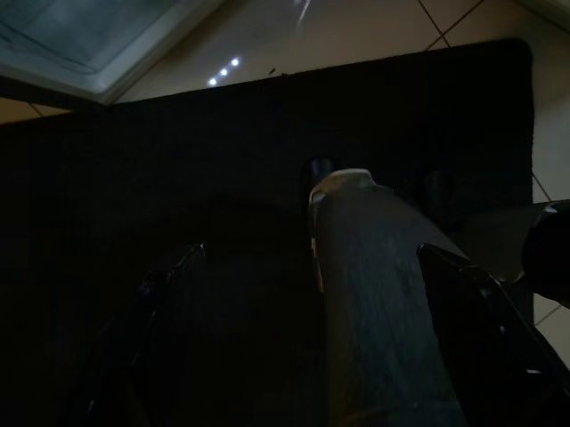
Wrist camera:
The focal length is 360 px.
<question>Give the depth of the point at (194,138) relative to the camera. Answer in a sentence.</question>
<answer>The range from the camera to the point at (194,138) is 56.7cm.</answer>
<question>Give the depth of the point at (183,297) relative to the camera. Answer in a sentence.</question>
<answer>The range from the camera to the point at (183,297) is 9.2cm.</answer>
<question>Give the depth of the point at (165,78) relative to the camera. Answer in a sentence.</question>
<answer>The range from the camera to the point at (165,78) is 54.7cm.</answer>
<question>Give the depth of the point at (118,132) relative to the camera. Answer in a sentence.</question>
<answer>The range from the camera to the point at (118,132) is 55.3cm.</answer>
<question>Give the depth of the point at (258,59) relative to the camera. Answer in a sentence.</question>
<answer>The range from the camera to the point at (258,59) is 55.6cm.</answer>
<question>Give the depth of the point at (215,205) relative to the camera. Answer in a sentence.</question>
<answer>The range from the camera to the point at (215,205) is 58.7cm.</answer>
